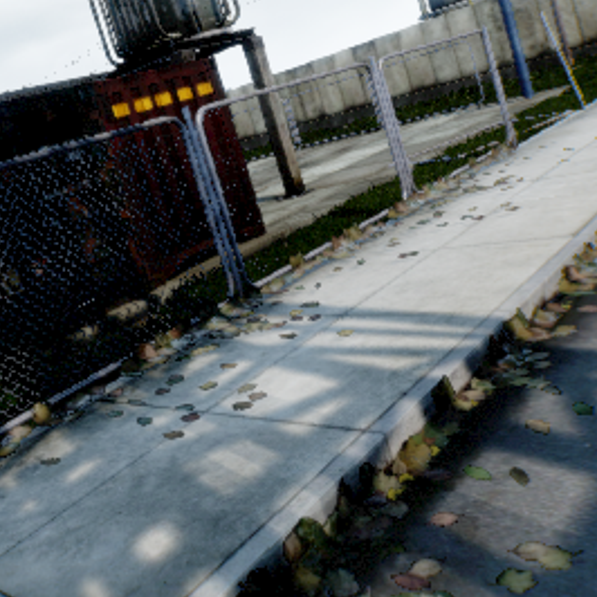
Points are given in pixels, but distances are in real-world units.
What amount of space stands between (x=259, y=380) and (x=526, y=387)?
6.02ft

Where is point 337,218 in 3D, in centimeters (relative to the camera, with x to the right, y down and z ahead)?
(55, -131, 1158)

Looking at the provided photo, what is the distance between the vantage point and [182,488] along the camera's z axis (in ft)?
14.1

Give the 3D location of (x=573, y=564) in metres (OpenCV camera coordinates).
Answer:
(1.08, 1.06, 3.37)

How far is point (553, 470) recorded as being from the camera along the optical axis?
4043 mm

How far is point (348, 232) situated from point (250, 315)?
2304mm

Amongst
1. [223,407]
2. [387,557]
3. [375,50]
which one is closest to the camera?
[387,557]

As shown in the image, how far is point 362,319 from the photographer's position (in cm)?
640

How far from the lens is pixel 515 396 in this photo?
4.90 m

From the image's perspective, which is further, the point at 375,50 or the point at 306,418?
the point at 375,50

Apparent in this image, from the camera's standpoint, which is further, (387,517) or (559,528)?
(387,517)

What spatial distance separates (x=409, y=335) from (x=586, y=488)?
2.08 m

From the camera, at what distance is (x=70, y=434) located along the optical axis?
18.1 feet

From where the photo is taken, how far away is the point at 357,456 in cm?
418

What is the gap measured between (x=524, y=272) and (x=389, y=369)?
194 centimetres

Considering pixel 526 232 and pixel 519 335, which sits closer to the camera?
pixel 519 335

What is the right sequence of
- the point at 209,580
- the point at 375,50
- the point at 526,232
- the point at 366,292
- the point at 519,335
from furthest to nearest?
1. the point at 375,50
2. the point at 526,232
3. the point at 366,292
4. the point at 519,335
5. the point at 209,580

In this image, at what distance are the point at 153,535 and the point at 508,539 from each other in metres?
1.70

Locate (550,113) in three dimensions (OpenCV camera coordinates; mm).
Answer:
(5570, -4313, 17232)

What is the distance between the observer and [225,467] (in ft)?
14.5

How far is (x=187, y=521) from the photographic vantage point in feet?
12.9

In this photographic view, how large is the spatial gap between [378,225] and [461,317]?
3889mm

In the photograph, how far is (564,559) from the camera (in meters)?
3.40
